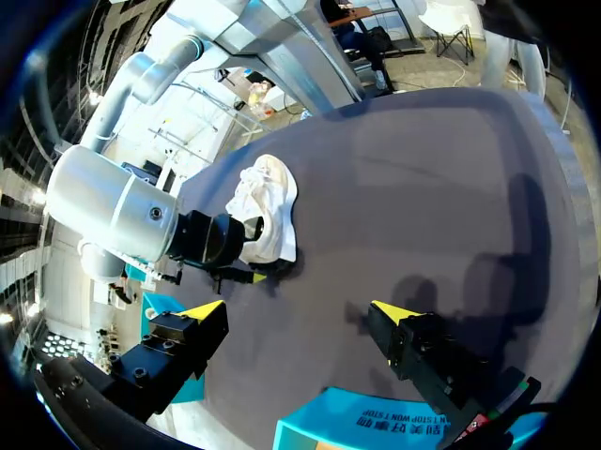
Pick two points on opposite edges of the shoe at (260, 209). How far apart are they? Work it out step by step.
Physical size ≈ 13.7 cm
Edges: (226, 209), (291, 209)
Size in pixels = 291 - 226 = 65 px
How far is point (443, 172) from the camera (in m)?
0.27
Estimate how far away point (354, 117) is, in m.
0.42
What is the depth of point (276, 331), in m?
0.36
